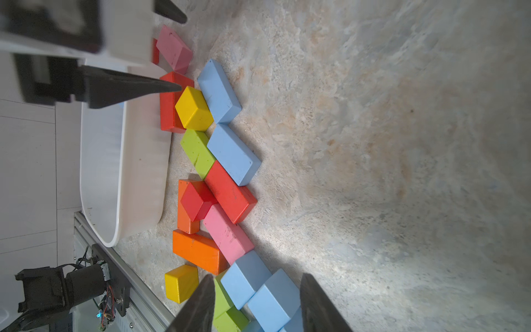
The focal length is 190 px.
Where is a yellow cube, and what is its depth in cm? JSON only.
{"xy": [194, 113], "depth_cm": 19.5}
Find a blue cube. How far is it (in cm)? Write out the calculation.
Position in the image: (246, 275)
Edges: (231, 266), (257, 290)
Size in the image = √((257 − 231)² + (290 − 266)²) = 35 px
Physical size ≈ 3.0 cm
Depth = focal length × physical size ÷ size in the image = 190 × 3.0 ÷ 35 = 16.3 cm
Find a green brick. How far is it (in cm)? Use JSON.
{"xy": [233, 321], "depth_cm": 18.0}
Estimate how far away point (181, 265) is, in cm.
25.8
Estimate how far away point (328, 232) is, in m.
0.150
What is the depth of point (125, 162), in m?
0.215
